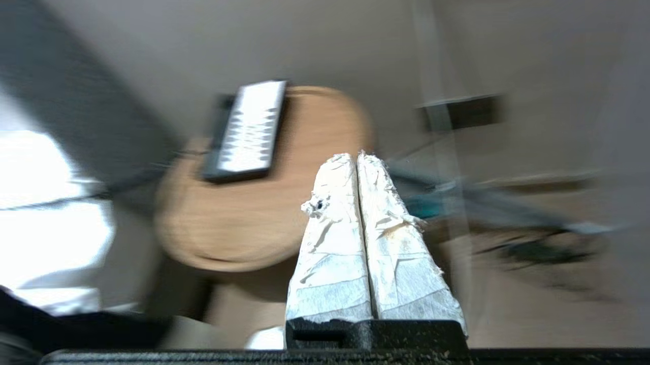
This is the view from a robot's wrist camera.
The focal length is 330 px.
Q: Range to point column 117, row 45?
A: Roughly 76.9cm from the viewpoint.
Q: Farther one, point column 340, row 114 or point column 68, row 51?
A: Point column 68, row 51 is further.
Q: Do you think point column 190, row 36 or point column 540, row 277 is closer to the camera?
A: Point column 190, row 36 is nearer the lens.
Q: How far away does point column 260, row 268 sit from the point where this was shot?
A: Approximately 45.9cm.
Q: How far does the camera sit from point column 421, row 131?
A: I'd estimate 85.1cm.
Q: How far apart are point column 68, row 51 and point column 340, row 114 in real space, point to point?
A: About 66.2cm, straight-line.
Q: Point column 190, row 36 to point column 260, row 268, how far?
A: Around 55.6cm.
